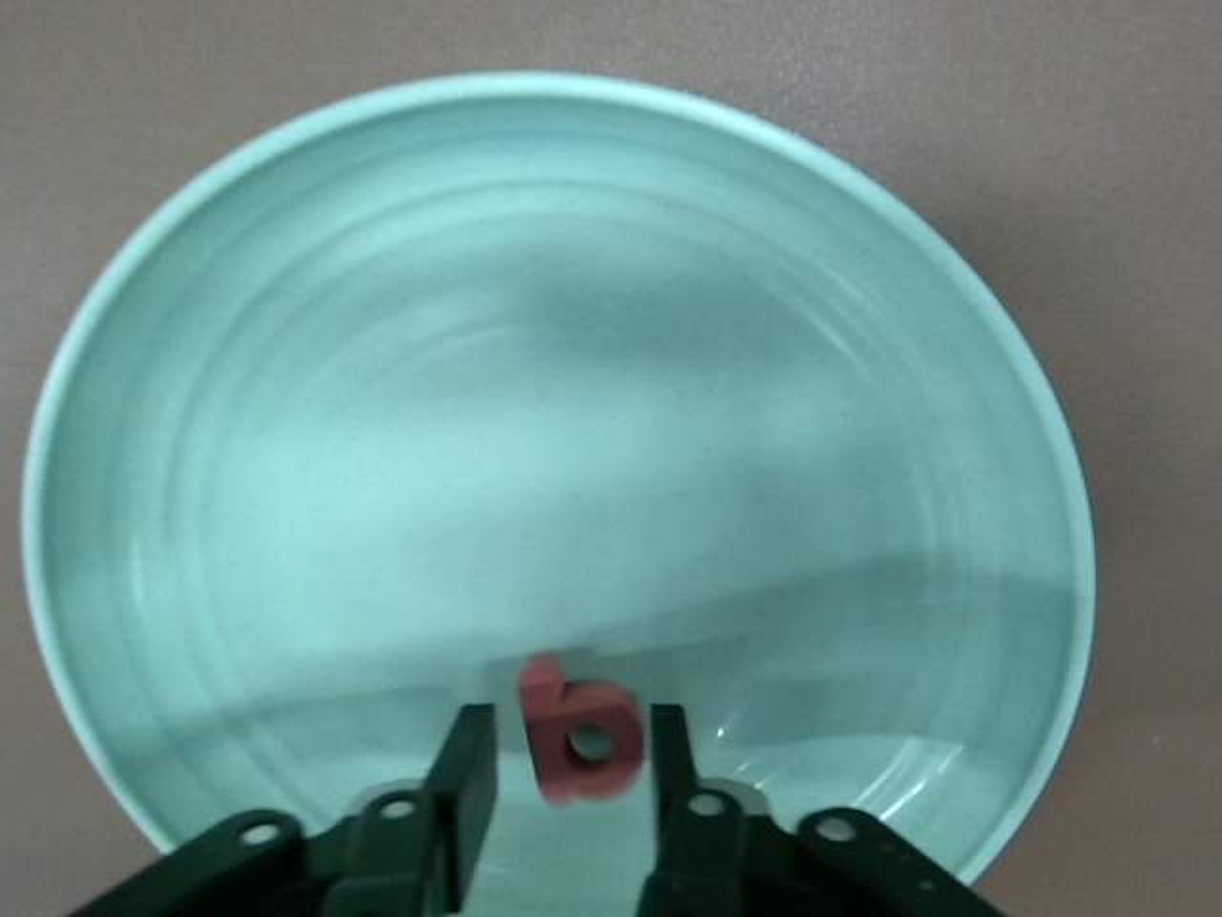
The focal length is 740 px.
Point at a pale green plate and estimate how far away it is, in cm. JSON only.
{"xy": [231, 306], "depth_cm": 13.2}
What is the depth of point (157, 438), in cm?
13.8
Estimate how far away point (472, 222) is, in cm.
12.8
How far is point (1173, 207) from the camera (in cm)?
13.1
